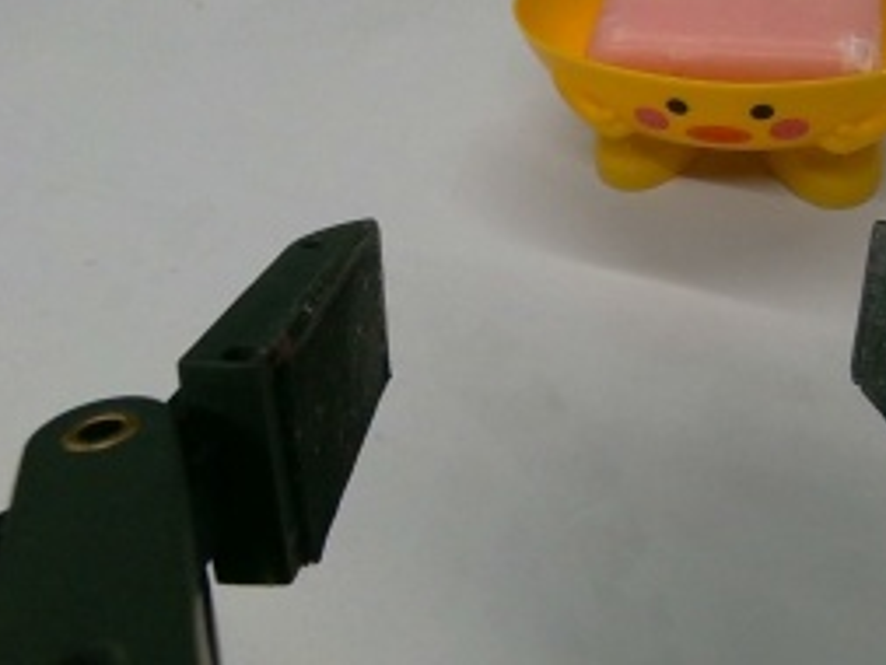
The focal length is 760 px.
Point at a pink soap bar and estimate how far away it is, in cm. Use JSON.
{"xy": [726, 12], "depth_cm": 20.1}
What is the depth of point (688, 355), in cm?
20.5
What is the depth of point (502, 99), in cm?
28.1
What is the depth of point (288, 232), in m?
0.26
